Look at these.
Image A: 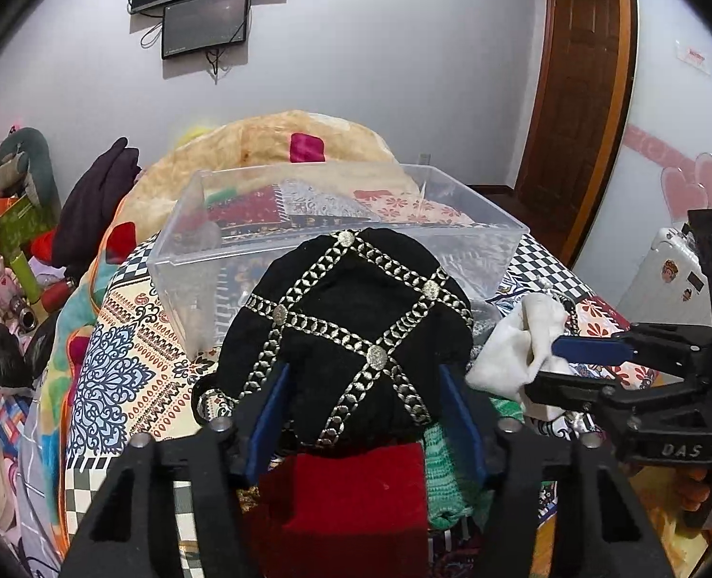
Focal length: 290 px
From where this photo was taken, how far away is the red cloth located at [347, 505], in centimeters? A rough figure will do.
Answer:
8 centimetres
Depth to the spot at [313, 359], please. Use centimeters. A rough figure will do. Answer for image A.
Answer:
11 centimetres
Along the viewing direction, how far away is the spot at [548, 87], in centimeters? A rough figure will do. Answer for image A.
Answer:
136 centimetres
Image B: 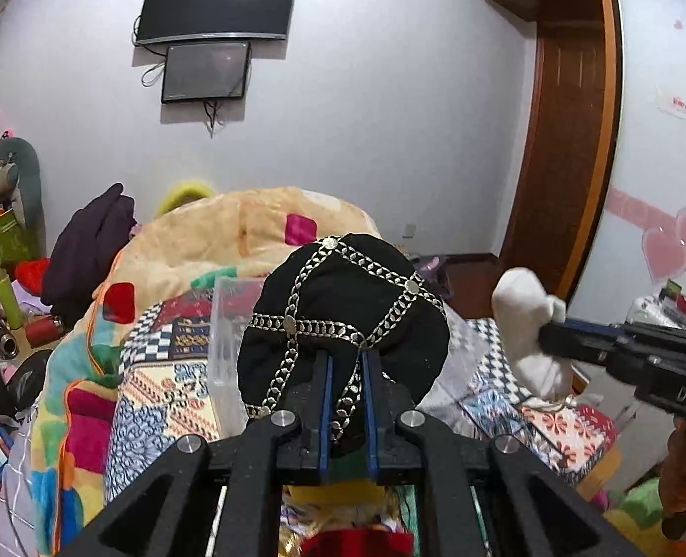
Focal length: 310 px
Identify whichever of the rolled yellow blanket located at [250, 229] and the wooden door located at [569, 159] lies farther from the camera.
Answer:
the wooden door
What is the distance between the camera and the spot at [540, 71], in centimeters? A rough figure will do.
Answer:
150 centimetres
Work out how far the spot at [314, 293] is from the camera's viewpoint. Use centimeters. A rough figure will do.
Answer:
13 centimetres
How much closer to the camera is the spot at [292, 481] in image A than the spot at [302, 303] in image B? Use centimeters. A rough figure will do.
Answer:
4 centimetres
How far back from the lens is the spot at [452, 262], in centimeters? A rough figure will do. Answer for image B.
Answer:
217 centimetres
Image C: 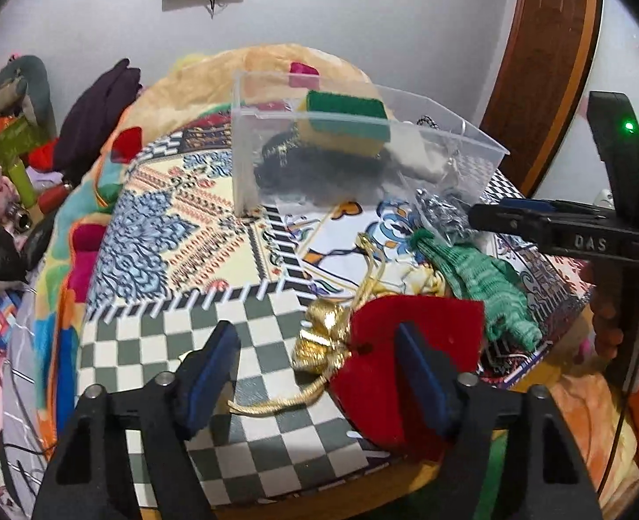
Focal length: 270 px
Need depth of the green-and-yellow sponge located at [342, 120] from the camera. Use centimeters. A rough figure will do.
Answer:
15 centimetres
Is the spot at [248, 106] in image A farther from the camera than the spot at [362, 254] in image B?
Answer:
yes
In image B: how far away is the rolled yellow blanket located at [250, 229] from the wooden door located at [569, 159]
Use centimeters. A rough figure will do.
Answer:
196 centimetres
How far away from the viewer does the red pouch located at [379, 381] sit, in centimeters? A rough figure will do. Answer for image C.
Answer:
10 centimetres
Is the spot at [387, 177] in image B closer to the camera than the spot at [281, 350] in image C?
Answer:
no
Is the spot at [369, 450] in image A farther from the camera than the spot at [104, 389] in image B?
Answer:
no
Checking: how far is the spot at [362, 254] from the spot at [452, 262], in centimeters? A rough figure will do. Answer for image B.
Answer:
217 centimetres
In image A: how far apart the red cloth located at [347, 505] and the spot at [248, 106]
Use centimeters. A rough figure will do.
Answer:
153 centimetres
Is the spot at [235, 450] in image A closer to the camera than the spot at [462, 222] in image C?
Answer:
yes
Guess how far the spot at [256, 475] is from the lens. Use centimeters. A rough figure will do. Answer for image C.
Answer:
8 centimetres
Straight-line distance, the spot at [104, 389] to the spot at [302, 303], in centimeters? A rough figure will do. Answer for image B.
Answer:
42 centimetres
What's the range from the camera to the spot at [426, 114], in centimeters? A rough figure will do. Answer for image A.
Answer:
149 centimetres
